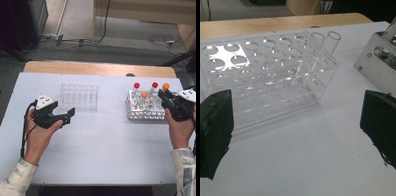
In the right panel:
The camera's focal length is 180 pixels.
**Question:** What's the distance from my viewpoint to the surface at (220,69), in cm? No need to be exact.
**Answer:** It's about 17 cm away.

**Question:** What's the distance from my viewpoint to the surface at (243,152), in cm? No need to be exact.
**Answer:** It's about 19 cm away.

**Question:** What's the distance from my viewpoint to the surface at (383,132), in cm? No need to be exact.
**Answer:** It's about 9 cm away.

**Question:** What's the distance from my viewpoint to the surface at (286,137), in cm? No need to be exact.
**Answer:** It's about 22 cm away.

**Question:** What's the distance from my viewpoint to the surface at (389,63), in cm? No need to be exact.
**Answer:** It's about 31 cm away.

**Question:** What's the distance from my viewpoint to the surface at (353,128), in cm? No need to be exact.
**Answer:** It's about 26 cm away.

